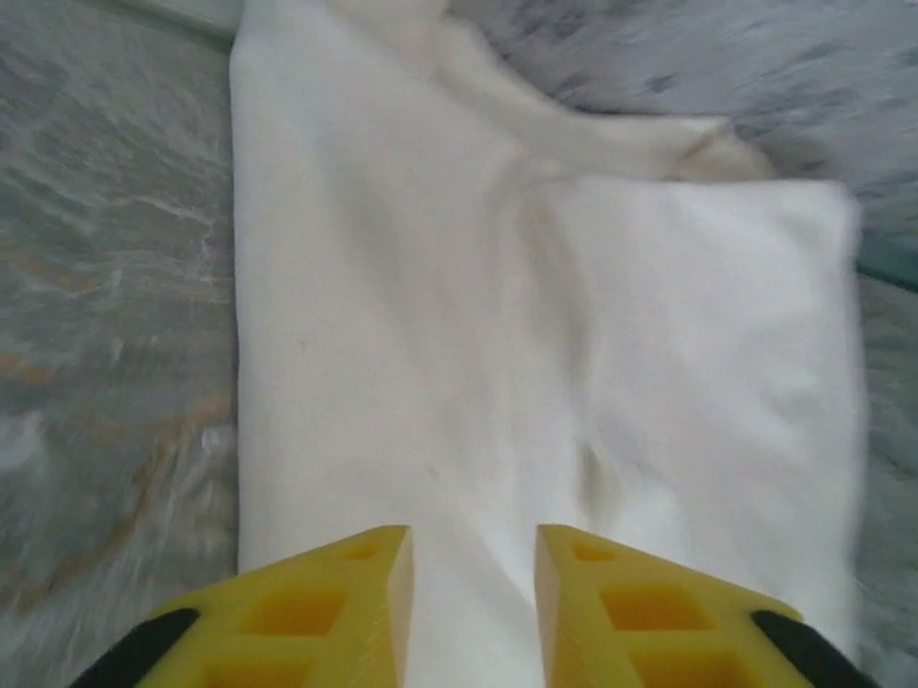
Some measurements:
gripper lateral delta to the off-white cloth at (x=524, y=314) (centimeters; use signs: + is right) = +1.8
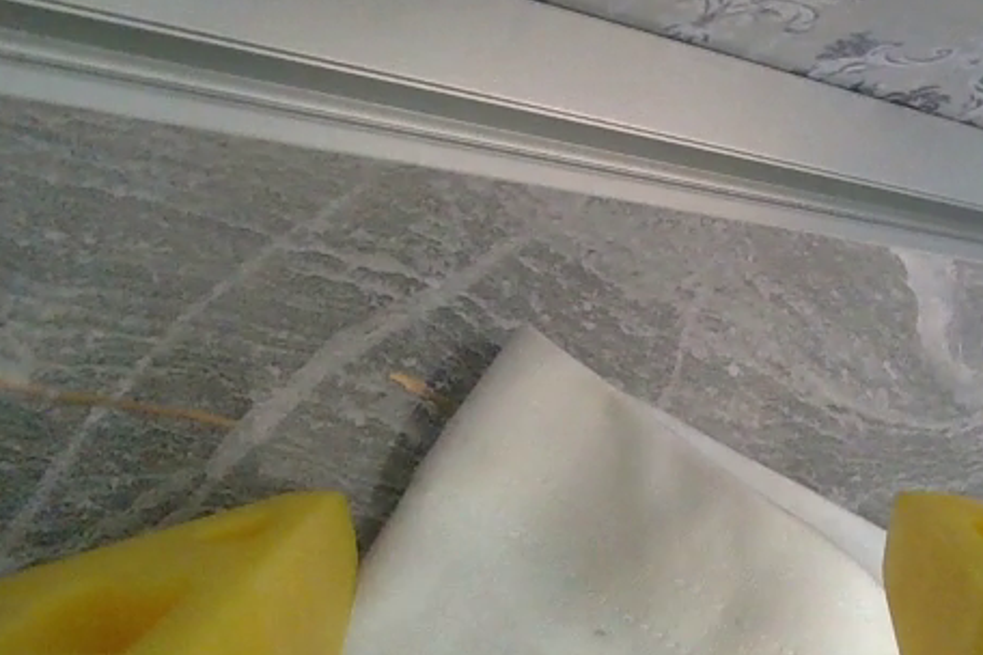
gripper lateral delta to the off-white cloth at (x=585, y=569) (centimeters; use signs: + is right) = -0.4
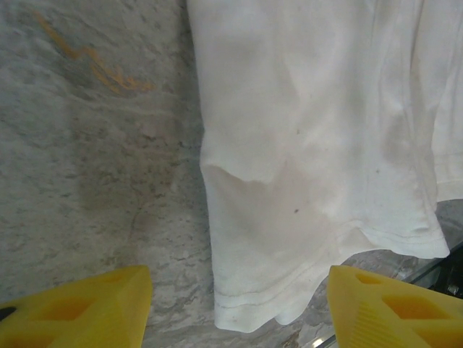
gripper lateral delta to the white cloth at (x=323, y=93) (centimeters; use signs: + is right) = +3.9
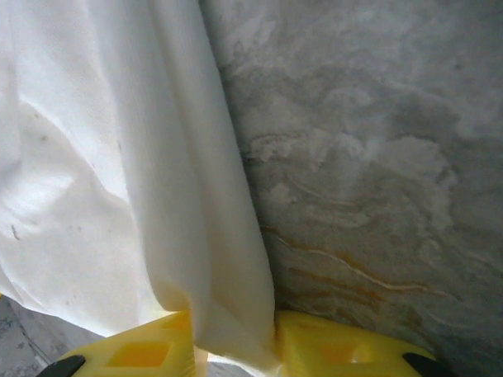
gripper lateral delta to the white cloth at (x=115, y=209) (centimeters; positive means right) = -4.7
